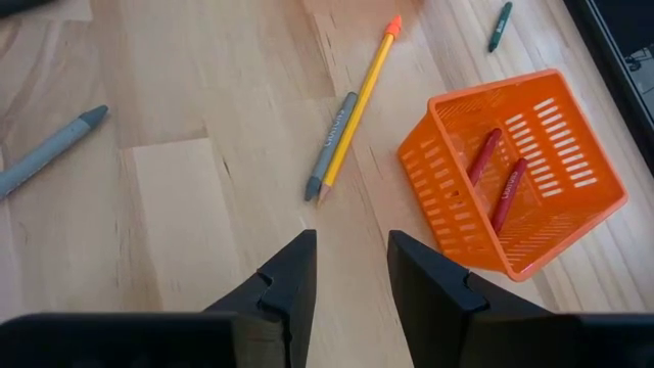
Query: Relative move from jaws to the grey crayon located at [331, 146]? Answer in metres. Roughly is fine.
Result: 0.01 left; 0.00 up; 0.12 forward
